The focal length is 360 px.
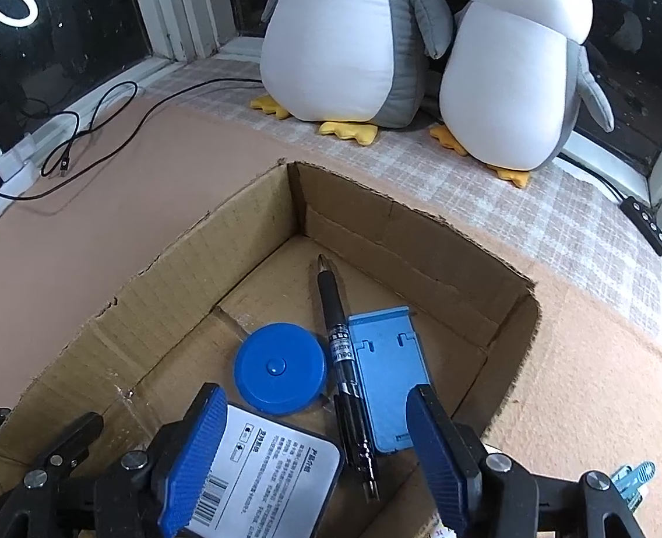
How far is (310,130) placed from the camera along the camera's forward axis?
0.347m

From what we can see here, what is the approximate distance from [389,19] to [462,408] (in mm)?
303

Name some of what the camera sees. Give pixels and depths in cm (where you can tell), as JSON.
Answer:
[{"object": "blue clip", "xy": [633, 476]}, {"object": "clear labelled case", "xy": [267, 493]}, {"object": "blue phone stand", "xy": [386, 377], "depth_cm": 18.2}, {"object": "black pen", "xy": [342, 354], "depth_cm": 18.7}, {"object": "blue round tape measure", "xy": [280, 366], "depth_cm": 18.1}, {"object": "open cardboard box", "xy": [173, 295], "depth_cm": 19.2}]

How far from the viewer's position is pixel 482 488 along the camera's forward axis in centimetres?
6.5

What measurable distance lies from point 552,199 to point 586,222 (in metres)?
0.039

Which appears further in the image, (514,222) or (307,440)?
(514,222)

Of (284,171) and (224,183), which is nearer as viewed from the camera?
(284,171)

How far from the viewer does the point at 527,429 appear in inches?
6.76

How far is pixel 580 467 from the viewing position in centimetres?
15.3

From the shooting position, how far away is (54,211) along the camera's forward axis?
1.010 feet

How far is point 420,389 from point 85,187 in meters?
0.391

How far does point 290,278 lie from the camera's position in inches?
9.10

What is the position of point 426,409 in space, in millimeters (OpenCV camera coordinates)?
(28, 40, 95)

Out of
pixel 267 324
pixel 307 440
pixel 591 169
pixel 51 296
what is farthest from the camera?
pixel 591 169

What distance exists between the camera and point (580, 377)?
187 mm

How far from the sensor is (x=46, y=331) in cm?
22.1

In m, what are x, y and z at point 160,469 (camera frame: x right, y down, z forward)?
(-0.039, 0.046, 0.067)

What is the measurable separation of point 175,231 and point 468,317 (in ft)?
0.743
